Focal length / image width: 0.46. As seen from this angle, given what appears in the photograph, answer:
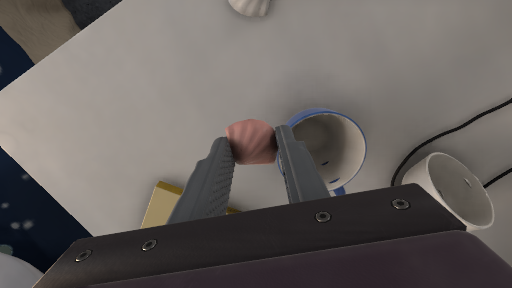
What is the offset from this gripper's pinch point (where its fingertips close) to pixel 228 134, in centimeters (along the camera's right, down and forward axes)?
(-1.9, -0.8, -0.8)

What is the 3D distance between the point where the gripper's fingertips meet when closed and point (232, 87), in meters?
0.09

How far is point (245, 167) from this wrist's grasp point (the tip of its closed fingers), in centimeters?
10.1

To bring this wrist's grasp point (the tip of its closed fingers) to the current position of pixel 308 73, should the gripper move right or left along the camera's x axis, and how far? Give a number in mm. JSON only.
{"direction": "right", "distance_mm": 54}

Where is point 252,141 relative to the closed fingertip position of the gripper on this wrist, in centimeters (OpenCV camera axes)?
(-0.1, -0.3, -1.3)

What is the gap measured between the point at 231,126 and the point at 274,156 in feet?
0.13

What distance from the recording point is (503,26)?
0.22 metres

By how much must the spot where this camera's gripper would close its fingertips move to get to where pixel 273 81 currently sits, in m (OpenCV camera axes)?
(0.019, -0.064, 0.059)

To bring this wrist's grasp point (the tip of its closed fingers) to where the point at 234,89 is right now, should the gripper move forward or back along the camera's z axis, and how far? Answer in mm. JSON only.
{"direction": "forward", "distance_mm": 63}

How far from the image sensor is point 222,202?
5.13 inches

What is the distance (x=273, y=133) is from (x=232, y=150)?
0.109 ft

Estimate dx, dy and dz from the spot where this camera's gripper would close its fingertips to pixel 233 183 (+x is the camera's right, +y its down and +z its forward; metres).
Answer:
(-0.026, 0.046, 0.105)

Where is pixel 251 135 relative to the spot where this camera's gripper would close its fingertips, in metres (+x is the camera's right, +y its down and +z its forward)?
(-0.002, -0.007, -0.013)

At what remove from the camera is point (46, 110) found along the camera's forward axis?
25.9cm

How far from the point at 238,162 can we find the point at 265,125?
0.03m

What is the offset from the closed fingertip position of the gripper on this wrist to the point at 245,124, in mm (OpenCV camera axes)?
(-6, -15, -11)

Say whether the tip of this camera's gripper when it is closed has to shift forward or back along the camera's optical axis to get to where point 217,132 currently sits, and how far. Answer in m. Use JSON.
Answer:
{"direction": "forward", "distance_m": 0.081}

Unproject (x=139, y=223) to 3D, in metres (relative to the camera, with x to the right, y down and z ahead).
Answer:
(-0.152, 0.104, 0.315)

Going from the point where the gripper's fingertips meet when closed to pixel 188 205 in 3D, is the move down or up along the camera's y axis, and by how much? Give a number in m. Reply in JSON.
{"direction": "down", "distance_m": 0.025}

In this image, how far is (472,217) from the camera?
0.24 metres
